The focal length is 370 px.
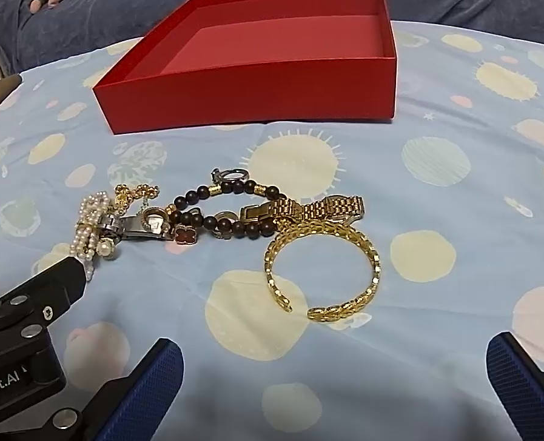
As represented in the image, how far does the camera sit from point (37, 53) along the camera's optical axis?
94.4 cm

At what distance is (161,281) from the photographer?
19.7cm

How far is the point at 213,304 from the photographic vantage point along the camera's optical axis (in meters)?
0.183

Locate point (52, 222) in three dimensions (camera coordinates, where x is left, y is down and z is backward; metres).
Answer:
(0.167, 0.001, -0.247)

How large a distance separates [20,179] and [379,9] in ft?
1.357

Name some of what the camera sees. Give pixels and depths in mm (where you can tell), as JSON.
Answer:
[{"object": "empty red box", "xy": [253, 96], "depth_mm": 261}, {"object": "bangle", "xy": [325, 269]}]

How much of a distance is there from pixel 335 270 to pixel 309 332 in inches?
1.42

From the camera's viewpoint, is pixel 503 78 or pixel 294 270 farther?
pixel 503 78

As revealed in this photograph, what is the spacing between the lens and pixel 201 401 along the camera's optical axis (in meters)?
0.150

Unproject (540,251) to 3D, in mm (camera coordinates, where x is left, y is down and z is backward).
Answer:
(-146, 17, -167)

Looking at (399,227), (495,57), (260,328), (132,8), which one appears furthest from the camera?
(132,8)

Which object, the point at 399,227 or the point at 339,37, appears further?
the point at 339,37

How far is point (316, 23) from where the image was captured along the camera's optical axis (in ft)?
1.308

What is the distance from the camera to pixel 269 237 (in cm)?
20.6

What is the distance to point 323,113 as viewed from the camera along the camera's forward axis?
26.2 cm

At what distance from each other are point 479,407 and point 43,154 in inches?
15.45

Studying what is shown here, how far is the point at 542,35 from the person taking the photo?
61.6 cm

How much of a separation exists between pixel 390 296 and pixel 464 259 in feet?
0.153
